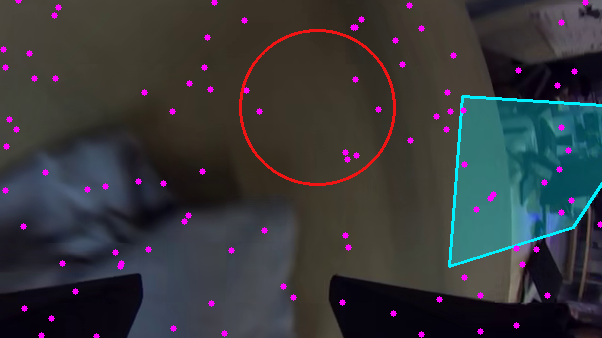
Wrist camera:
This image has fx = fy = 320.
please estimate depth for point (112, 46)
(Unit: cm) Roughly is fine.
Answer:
18 cm
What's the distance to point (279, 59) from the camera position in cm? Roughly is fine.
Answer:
26 cm
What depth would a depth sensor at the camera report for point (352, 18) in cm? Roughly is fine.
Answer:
32 cm
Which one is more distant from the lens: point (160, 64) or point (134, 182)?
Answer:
Point (160, 64)
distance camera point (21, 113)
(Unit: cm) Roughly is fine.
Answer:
14 cm
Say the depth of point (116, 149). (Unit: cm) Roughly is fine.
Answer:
16 cm
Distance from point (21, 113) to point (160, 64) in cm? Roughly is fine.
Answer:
10 cm
